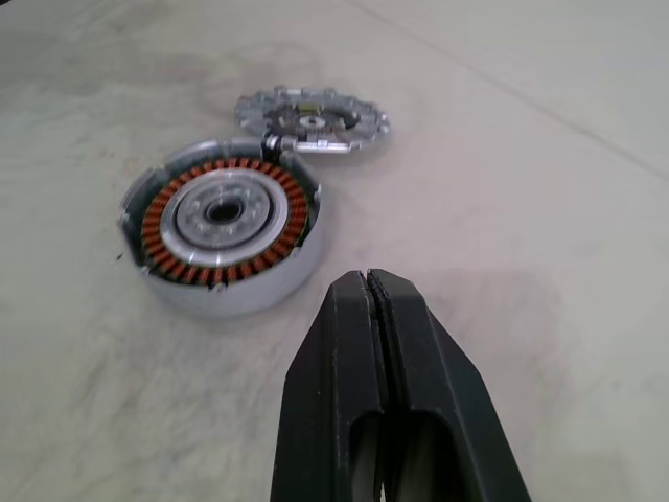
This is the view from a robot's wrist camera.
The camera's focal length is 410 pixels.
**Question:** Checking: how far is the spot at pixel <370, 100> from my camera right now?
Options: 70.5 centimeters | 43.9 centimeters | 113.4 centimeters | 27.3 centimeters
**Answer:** 27.3 centimeters

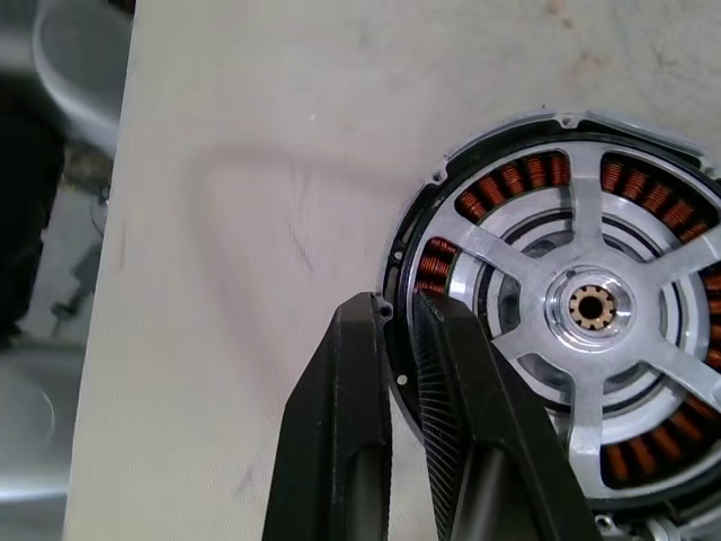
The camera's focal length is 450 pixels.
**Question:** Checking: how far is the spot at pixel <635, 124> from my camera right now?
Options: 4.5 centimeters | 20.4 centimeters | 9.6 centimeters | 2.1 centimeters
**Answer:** 9.6 centimeters

